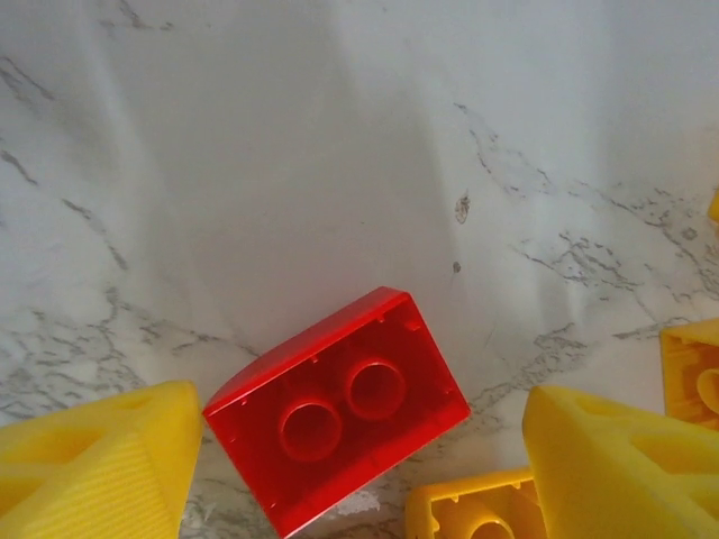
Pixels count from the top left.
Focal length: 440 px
As seen in the photo, which lies farther from the camera: the point at (503, 266) or the red brick at (337, 425)? Answer in a sentence. Answer: Between the point at (503, 266) and the red brick at (337, 425), the greater distance from the camera belongs to the point at (503, 266).
Which has the larger distance to the camera, the point at (700, 421) or the point at (545, 504)? Answer in a sentence. Answer: Ranking the point at (700, 421) and the point at (545, 504) by depth, the farther comes out as the point at (700, 421).
How much is the distance from the red brick at (337, 425) to the point at (417, 16)? Answer in a sentence. Answer: The distance from the red brick at (337, 425) to the point at (417, 16) is 4.1 in.
What's the camera depth reading for the point at (417, 16)? Tell me briefly. Answer: The point at (417, 16) sits 4.5 in from the camera.
Give me the depth of the point at (671, 70). Answer in a sentence. Answer: The camera sees the point at (671, 70) at a depth of 5.3 in.
